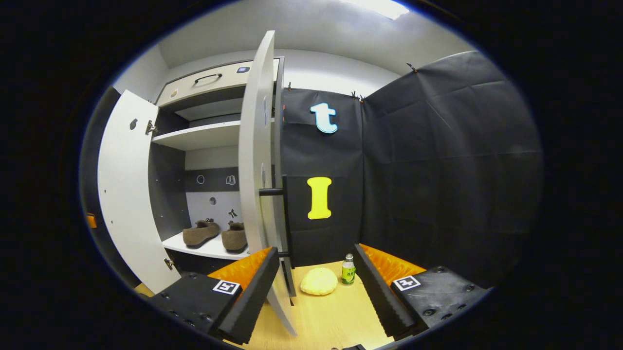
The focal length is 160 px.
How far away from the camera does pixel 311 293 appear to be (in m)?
0.523

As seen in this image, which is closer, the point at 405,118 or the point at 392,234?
the point at 405,118

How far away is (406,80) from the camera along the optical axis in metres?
0.624

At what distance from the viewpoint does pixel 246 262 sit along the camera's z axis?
101 millimetres

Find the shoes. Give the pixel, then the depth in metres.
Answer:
[199, 234], 0.414 metres

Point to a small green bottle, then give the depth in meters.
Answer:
[348, 274], 0.609 meters

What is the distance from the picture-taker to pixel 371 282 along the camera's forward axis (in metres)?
0.079

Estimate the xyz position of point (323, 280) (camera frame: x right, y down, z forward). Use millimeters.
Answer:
(50, 541, 577)

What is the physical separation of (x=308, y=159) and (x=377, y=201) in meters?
0.613

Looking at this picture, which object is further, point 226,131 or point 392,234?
point 392,234

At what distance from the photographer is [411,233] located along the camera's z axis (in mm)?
714

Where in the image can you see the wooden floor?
(331, 316)

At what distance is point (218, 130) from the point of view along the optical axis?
0.426 meters

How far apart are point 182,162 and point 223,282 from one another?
0.800m

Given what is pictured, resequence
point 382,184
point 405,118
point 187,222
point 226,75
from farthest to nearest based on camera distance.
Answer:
point 382,184
point 405,118
point 187,222
point 226,75

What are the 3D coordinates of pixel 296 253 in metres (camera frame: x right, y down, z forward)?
(-0.128, 0.670, 1.104)

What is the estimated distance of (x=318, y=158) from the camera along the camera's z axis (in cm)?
111.8

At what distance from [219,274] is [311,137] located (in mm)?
1123

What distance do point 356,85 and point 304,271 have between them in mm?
1837

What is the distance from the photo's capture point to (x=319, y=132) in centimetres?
112.0
